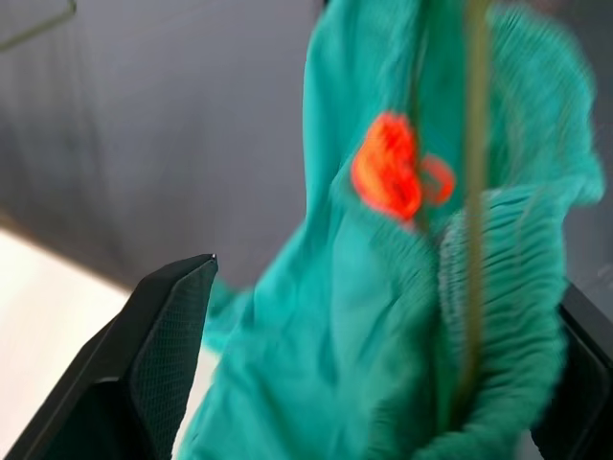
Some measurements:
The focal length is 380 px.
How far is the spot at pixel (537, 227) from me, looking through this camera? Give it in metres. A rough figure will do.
Estimated at 0.07 metres.
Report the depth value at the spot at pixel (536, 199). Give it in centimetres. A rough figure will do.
7 centimetres from the camera.
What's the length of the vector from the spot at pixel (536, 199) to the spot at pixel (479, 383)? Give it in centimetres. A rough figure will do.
Best guess: 3 centimetres.
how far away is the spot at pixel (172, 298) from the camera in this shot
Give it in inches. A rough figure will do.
It's 3 inches away.
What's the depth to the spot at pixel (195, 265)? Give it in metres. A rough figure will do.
It's 0.09 metres away.
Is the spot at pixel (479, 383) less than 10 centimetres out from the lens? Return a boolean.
True
